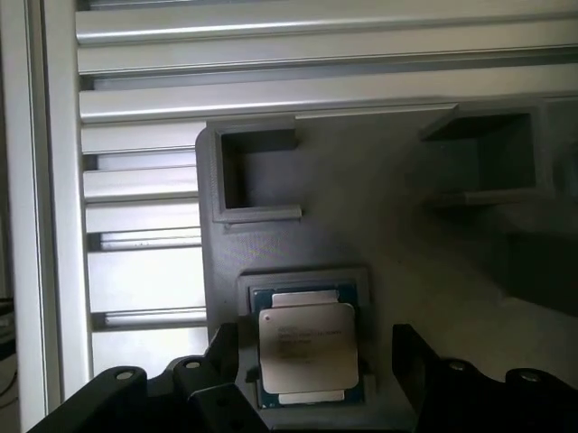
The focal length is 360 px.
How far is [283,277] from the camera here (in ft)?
0.514

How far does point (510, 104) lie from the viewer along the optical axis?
0.131 meters

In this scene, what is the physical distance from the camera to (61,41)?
17.4 centimetres

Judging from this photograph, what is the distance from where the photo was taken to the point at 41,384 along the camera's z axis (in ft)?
0.559

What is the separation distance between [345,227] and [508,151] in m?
0.074

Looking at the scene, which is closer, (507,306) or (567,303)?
(567,303)

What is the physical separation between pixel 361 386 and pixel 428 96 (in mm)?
139

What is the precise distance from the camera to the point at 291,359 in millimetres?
150

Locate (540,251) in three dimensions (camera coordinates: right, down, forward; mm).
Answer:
(103, 13, 144)

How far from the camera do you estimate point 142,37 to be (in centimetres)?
17.4

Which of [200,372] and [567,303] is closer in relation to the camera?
[200,372]

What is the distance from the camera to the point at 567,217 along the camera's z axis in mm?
165

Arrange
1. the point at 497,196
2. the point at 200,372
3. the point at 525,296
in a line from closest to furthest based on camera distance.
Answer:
the point at 200,372
the point at 497,196
the point at 525,296

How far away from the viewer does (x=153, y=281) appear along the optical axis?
6.81 inches

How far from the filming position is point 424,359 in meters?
0.112

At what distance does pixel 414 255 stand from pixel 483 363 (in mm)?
61

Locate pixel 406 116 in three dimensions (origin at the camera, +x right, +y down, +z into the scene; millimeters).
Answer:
(56, -49, 167)

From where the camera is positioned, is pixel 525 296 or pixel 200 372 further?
pixel 525 296

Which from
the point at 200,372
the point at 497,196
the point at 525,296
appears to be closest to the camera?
the point at 200,372

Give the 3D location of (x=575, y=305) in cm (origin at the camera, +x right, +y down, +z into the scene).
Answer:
(10.4, 3.1, 12.7)

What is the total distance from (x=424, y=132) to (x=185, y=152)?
4.48 inches

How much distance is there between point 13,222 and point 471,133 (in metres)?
0.219

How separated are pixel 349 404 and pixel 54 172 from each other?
0.178 meters
